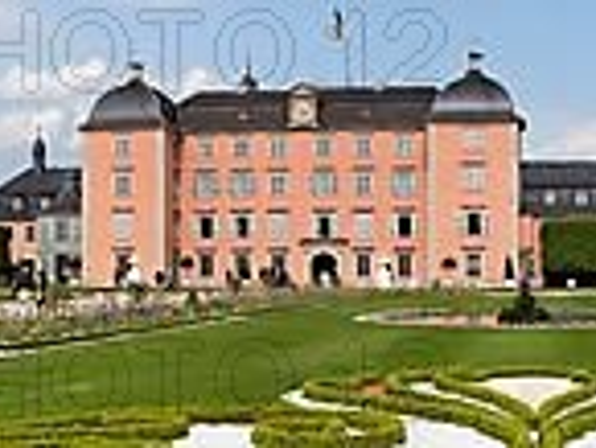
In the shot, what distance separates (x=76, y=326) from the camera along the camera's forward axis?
3502 cm

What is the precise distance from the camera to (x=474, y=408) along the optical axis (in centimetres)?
1549

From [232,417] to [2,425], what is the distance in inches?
60.6

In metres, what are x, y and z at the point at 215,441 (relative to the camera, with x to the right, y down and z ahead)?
(-0.48, 1.28, 14.18)

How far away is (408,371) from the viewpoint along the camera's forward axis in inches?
816

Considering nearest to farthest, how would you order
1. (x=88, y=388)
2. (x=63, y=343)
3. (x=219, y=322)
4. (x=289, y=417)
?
(x=289, y=417)
(x=88, y=388)
(x=63, y=343)
(x=219, y=322)

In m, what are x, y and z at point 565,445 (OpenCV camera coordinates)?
(1.51, 1.25, 13.63)

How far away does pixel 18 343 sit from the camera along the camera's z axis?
2930 centimetres

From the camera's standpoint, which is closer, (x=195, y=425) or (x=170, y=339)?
(x=195, y=425)

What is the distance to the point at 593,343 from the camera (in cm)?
2938

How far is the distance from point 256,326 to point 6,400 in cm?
1895

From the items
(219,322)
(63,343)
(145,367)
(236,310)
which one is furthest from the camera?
(236,310)

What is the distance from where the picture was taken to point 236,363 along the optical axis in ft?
79.1

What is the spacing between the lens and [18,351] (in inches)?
1097

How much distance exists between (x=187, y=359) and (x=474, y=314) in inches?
732

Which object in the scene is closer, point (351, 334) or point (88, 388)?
point (88, 388)

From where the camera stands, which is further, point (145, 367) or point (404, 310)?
point (404, 310)

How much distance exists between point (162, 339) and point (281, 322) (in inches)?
290

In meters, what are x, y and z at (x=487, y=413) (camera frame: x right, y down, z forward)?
(1.19, 1.19, 15.24)

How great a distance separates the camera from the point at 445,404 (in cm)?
1565

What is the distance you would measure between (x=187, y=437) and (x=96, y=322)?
22.5m

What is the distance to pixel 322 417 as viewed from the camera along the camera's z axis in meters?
14.4

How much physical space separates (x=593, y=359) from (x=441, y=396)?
8.14 m
